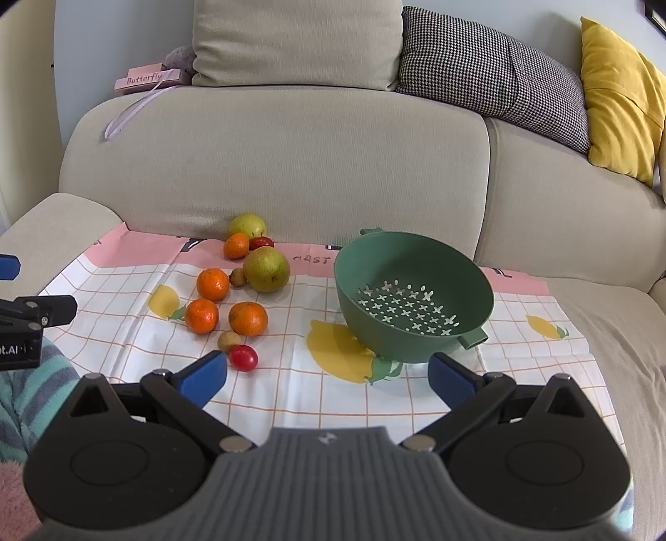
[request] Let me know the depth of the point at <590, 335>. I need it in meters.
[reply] 0.391 meters
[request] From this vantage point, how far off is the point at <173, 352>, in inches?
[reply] 13.4 inches
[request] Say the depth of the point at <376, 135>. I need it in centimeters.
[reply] 51.0 centimeters
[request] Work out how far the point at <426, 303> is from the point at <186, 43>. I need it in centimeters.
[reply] 79.1 centimeters
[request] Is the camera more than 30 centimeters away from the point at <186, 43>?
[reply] yes
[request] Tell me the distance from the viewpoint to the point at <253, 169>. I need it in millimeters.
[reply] 526 millimeters
